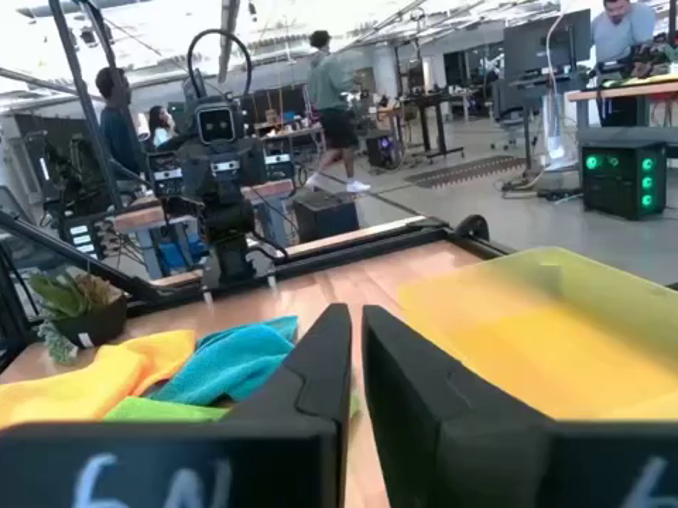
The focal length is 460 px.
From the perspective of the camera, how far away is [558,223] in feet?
11.05

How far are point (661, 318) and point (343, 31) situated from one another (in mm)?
5178

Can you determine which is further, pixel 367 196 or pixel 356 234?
pixel 367 196

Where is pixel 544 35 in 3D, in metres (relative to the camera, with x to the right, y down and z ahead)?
(1.723, -1.834, 3.920)

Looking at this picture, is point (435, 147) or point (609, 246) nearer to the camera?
point (609, 246)

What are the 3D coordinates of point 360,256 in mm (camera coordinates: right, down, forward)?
(36, 4, 792)

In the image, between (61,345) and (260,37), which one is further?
(260,37)

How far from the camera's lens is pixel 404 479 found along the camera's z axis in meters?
0.08

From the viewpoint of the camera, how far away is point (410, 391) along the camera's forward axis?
0.07 meters

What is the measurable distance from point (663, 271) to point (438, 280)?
2512 millimetres

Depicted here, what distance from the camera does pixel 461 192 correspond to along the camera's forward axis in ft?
15.25

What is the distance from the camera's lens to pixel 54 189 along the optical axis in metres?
2.21

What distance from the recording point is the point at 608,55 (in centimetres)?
366.1

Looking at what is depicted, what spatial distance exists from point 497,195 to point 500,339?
164.46 inches

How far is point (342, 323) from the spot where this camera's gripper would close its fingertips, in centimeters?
1.9

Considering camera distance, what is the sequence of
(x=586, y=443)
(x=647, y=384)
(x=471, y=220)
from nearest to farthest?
(x=586, y=443), (x=647, y=384), (x=471, y=220)

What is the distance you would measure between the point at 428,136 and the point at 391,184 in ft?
3.19

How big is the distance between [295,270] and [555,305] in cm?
40.5

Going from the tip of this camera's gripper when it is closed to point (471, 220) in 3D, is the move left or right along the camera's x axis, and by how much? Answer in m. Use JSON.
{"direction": "right", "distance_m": 0.209}

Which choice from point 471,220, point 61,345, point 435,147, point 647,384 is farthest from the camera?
point 435,147

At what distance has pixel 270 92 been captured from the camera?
16.063ft

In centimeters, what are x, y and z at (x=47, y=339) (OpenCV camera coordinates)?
(-40.2, 11.8, 61.2)

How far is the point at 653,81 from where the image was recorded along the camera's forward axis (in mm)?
3111

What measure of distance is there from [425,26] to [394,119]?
1038mm

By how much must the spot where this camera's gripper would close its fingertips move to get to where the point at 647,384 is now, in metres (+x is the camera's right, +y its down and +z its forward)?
(0.232, 0.082, 0.253)

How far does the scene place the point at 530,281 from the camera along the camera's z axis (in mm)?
513

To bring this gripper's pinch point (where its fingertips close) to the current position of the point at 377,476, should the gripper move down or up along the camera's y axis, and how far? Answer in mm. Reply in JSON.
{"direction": "down", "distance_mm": 140}
